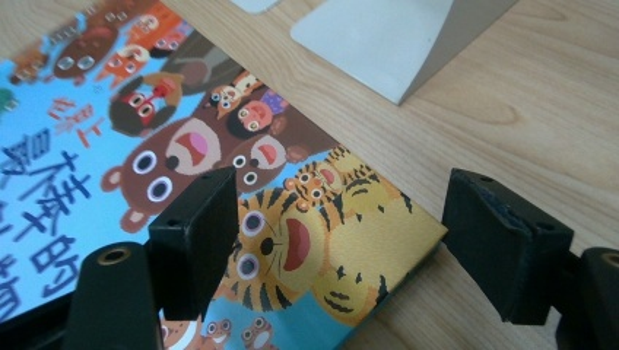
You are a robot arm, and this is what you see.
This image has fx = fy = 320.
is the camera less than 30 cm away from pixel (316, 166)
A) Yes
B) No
A)
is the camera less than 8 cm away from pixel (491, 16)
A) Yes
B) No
B)
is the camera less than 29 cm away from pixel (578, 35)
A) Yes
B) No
A)
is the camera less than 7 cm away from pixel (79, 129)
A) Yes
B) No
B)
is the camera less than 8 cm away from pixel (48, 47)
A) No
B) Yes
A)
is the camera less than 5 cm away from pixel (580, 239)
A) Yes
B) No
B)
